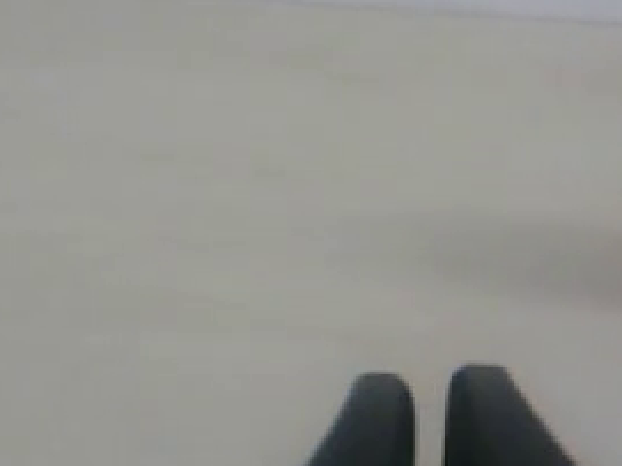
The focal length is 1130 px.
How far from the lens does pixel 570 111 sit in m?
0.589

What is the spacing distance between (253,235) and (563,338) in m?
0.141

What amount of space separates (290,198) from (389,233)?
0.053m

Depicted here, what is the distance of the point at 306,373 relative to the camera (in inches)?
16.31

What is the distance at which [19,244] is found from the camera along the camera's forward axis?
0.481 metres

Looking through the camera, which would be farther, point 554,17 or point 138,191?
point 554,17

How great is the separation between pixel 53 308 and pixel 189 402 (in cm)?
7.7

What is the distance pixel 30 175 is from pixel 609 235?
0.854 ft

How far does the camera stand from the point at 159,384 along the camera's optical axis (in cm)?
41.0

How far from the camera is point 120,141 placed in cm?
55.7

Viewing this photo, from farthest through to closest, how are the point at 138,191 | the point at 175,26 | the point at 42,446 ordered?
the point at 175,26 → the point at 138,191 → the point at 42,446

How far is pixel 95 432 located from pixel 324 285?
0.110 m

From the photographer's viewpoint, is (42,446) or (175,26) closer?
(42,446)

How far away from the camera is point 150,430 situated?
0.392 metres

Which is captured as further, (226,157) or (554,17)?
(554,17)

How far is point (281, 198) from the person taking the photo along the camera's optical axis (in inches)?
20.14

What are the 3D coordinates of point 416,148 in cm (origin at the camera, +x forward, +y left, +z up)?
(55.2, -5.2, 4.2)

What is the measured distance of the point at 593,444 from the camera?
14.95 inches

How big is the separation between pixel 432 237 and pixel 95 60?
246mm

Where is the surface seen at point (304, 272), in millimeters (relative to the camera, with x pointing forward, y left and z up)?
(463, 3, -16)

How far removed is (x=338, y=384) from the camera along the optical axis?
402 mm

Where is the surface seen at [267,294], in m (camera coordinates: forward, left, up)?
(0.453, 0.017, -0.025)

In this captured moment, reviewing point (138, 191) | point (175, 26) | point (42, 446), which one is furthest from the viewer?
point (175, 26)
